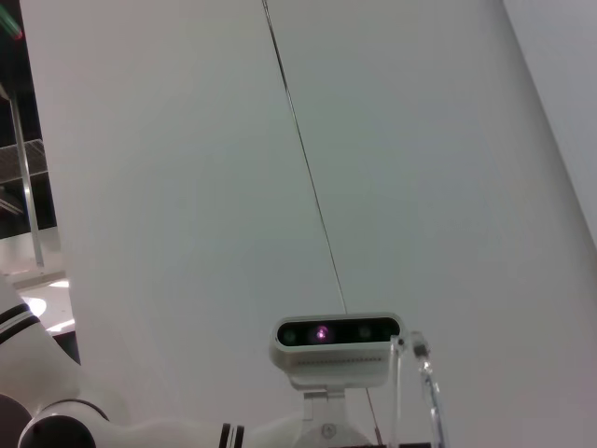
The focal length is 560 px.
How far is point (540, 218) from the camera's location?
0.873m

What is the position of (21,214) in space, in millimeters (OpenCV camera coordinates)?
(-1610, -65, 3246)

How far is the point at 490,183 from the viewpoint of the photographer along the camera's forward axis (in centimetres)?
88.4

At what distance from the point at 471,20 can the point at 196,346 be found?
0.671 m

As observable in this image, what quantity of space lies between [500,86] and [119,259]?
25.71 inches

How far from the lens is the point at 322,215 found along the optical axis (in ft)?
2.892

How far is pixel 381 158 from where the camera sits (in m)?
0.893

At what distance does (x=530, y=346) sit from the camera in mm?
844

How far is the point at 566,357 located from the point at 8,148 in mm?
2967

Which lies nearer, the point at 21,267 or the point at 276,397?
the point at 276,397

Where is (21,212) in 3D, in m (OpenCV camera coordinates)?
(-1.611, -0.075, 3.247)

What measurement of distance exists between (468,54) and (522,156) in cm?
18.4

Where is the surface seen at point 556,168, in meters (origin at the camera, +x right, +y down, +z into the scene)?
(0.390, -0.089, 0.883)

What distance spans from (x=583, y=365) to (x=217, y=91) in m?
0.694

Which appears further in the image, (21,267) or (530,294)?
(21,267)

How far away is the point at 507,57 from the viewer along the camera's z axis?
2.974ft

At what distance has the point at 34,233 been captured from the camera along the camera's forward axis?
9.972ft

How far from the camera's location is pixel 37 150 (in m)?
3.052

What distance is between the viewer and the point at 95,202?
0.885m

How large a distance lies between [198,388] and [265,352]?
4.35 inches
